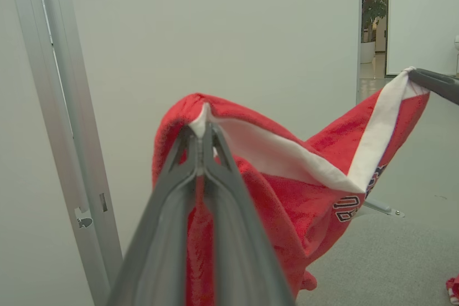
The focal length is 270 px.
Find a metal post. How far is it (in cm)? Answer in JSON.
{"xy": [57, 92], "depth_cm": 39.7}
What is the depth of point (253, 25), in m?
0.65
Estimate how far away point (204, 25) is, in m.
0.56
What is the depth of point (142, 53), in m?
0.48
